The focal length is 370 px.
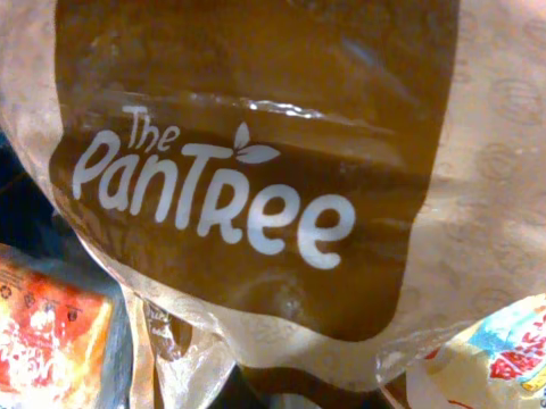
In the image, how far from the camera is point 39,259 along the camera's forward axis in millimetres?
133

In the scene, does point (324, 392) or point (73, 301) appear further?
point (73, 301)

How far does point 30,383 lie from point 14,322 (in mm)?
24

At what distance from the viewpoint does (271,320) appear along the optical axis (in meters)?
0.068

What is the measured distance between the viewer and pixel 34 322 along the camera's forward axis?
131 mm

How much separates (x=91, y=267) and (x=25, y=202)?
30mm

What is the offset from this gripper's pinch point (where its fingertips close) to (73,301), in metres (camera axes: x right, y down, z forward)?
(-0.074, -0.001, 0.034)

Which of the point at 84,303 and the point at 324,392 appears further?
the point at 84,303

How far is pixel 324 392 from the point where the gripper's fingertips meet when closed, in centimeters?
3.6

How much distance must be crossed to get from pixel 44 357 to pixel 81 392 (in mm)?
18

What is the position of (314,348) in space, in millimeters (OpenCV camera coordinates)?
(8, 26, 67)

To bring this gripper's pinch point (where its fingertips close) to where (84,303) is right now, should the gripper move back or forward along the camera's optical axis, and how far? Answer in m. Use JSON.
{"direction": "forward", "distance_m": 0.034}

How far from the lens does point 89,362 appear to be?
13.2cm

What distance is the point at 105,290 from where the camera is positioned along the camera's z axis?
0.425ft

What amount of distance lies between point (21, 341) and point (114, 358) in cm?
3.1

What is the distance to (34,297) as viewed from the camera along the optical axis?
13.0 cm

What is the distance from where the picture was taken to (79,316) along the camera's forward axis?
12.9cm

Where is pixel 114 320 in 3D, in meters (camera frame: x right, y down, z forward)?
(-0.055, 0.041, 0.133)

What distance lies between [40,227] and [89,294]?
0.028 meters

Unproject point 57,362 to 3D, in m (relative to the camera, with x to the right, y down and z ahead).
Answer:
(-0.074, 0.055, 0.133)

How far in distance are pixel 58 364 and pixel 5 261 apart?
0.040 metres

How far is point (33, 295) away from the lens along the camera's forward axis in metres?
0.130

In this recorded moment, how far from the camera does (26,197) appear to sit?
12.9 cm
